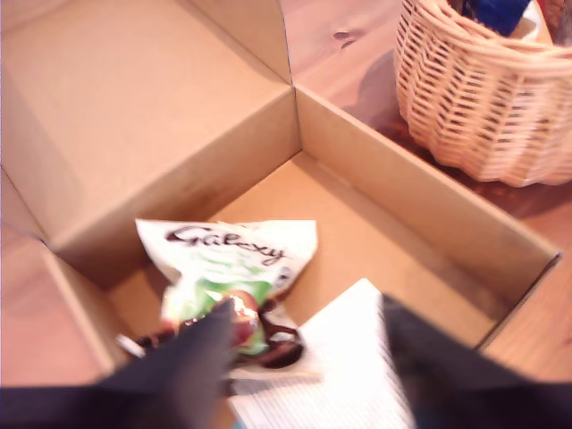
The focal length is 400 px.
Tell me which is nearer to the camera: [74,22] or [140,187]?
[140,187]

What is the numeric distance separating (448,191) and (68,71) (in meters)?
0.276

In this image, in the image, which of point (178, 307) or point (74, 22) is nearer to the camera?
point (178, 307)

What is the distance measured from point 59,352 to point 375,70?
35.1 cm

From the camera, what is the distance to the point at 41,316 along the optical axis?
28.6 centimetres

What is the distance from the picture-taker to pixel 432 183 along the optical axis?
23.5 centimetres

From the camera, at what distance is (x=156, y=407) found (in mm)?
81

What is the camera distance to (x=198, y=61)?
304 mm

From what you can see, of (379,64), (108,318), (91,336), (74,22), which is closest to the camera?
(91,336)

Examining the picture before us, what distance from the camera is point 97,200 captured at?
253 millimetres

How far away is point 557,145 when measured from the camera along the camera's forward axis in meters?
0.248

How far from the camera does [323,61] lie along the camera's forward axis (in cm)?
40.6

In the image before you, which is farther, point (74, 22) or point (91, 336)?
point (74, 22)

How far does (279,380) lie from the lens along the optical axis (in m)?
0.239

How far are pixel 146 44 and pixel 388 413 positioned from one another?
30.3cm

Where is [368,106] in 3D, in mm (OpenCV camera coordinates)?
(69, -101, 363)

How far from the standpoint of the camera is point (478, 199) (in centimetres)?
21.9

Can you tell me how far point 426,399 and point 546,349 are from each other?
0.593ft

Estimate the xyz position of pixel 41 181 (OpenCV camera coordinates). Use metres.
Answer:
(-0.161, -0.024, 0.261)

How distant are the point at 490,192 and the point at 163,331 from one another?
9.53 inches

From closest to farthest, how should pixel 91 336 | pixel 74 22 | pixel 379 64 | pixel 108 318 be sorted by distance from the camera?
1. pixel 91 336
2. pixel 108 318
3. pixel 74 22
4. pixel 379 64

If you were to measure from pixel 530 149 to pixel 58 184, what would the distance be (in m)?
0.301

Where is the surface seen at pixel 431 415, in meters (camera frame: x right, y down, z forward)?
(0.032, 0.046, 0.095)
